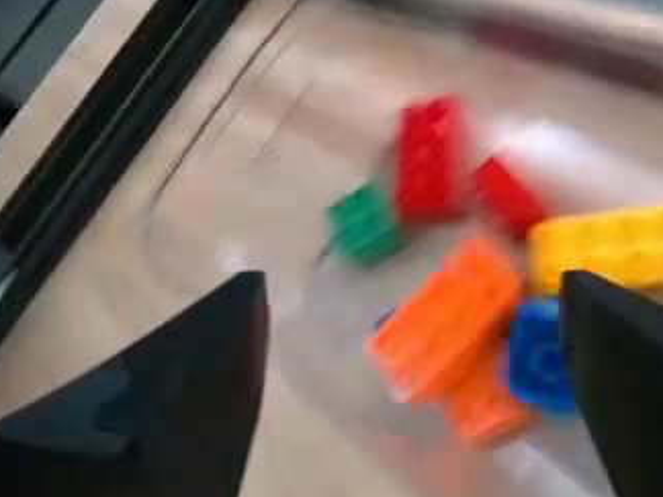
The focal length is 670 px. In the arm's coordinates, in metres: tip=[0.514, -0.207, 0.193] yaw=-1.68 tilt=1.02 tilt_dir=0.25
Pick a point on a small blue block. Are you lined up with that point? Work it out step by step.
Small blue block: at (539, 367)
Spot straight below the gripper: (638, 472)
Error right in the picture: about -0.024 m
Error up in the picture: about 0.036 m
Picture right, in the arm's axes = (cos(yaw), sin(yaw)) = (cos(-1.68), sin(-1.68)) = (-0.109, -0.994)
Picture up, in the arm's axes = (-sin(yaw), cos(yaw)) = (0.994, -0.109)
Move = error right * picture right + error up * picture up = -0.024 * (-0.109, -0.994) + 0.036 * (0.994, -0.109) = (0.038, 0.020) m
New position = tip + move = (0.514, -0.207) + (0.038, 0.020) = (0.552, -0.187) m
Length of the move = sqrt(0.038^2 + 0.020^2) = 0.043 m
Lined up (within 0.02 m)? 0.043 >= 0.02, so no
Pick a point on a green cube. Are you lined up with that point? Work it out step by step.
Green cube: at (367, 226)
Spot straight below the gripper: (638, 472)
Error right in the picture: about -0.101 m
Error up in the picture: about 0.120 m
Picture right, in the arm's axes = (cos(yaw), sin(yaw)) = (cos(-1.68), sin(-1.68)) = (-0.109, -0.994)
Picture up, in the arm's axes = (-sin(yaw), cos(yaw)) = (0.994, -0.109)
Move = error right * picture right + error up * picture up = -0.101 * (-0.109, -0.994) + 0.120 * (0.994, -0.109) = (0.130, 0.087) m
New position = tip + move = (0.514, -0.207) + (0.130, 0.087) = (0.644, -0.120) m
Length of the move = sqrt(0.130^2 + 0.087^2) = 0.156 m
Lined up (within 0.02 m)? 0.156 >= 0.02, so no
